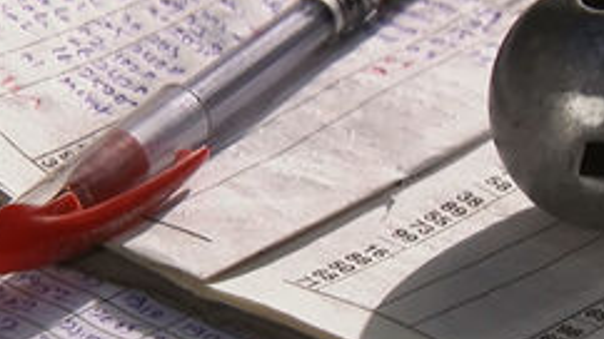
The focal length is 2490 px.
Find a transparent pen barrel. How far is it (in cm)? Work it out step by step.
Position in the image: (265, 68)
Edge pixels: (208, 118), (330, 11)
Size in the image = √((330 − 208)² + (118 − 11)²) = 162 px
True size ≈ 3.3 cm
Distance = focal length × true size / size in the image = 2490 × 3.3 / 162 = 50.7 cm
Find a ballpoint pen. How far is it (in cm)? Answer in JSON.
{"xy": [223, 95], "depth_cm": 48.8}
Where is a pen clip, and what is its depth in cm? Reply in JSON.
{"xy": [73, 220], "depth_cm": 45.1}
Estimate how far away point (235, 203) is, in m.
0.469
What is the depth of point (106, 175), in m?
0.462
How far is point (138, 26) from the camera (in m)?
0.516
